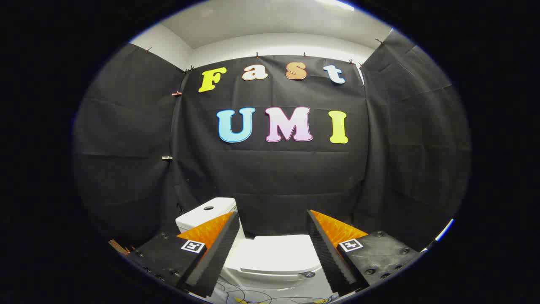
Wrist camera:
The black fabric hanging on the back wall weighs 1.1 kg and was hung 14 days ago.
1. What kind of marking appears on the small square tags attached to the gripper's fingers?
The tags bear a black-and-white, blocky marker pattern.
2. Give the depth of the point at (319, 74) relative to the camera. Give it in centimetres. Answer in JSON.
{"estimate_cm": 109.1}
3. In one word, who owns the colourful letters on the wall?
Unknown
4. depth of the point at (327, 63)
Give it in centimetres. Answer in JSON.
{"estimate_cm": 111.0}
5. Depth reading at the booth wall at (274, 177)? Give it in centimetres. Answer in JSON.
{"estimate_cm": 98.2}
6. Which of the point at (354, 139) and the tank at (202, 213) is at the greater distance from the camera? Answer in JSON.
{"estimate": "point at (354, 139)"}
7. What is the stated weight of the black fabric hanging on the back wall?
1.1 kg
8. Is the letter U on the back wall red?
No, it is blue.
